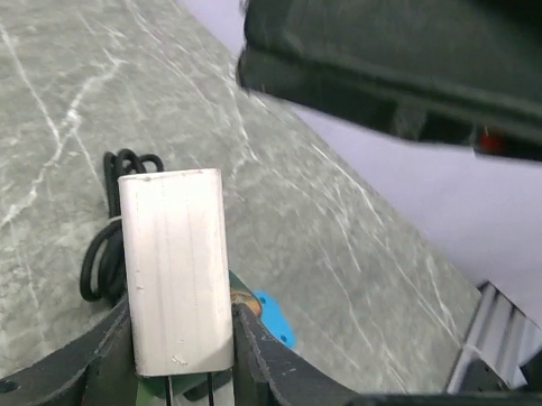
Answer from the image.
How wide is the white adapter from the gripper's point of view? Tell me briefly.
=> Edge to edge, the white adapter spans 2.7 cm.
Can you estimate how long the white adapter is? Tell me briefly.
=> The actual length of the white adapter is close to 5.5 cm.
